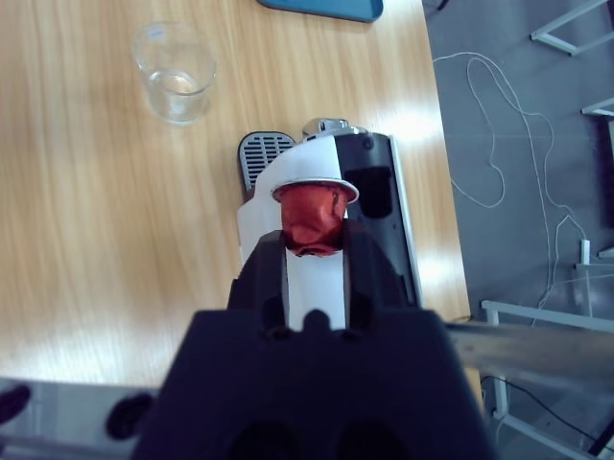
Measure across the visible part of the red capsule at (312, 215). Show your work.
True span ≈ 2.9 cm
Edges: (311, 183), (314, 254)
Span in the image = √((314 − 311)² + (254 − 183)²) = 71 px
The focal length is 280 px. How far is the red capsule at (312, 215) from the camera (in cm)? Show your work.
Distance from the camera = focal length × true span / span in the image = 280 × 2.9 / 71 = 11.4 cm
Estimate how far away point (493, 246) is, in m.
1.790
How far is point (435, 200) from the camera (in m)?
0.530
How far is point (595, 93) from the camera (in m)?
2.599
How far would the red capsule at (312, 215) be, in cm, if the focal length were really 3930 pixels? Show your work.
Distance from the camera = focal length × true span / span in the image = 3930 × 2.9 / 71 = 160.5 cm
